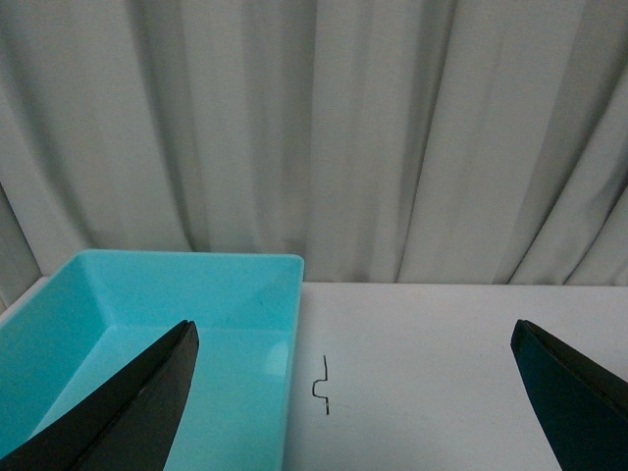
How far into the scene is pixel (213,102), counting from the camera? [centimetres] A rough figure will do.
40 cm.
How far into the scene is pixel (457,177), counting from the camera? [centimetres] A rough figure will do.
44 cm.
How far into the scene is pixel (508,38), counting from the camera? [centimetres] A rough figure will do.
35 cm.
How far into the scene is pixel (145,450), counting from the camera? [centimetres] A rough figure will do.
8 cm.
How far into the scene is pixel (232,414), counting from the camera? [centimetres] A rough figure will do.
36 cm.
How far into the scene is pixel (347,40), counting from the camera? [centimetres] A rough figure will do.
36 cm.
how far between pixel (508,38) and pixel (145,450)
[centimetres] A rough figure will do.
42 cm.
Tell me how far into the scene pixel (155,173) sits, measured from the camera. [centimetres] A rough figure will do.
44 cm.
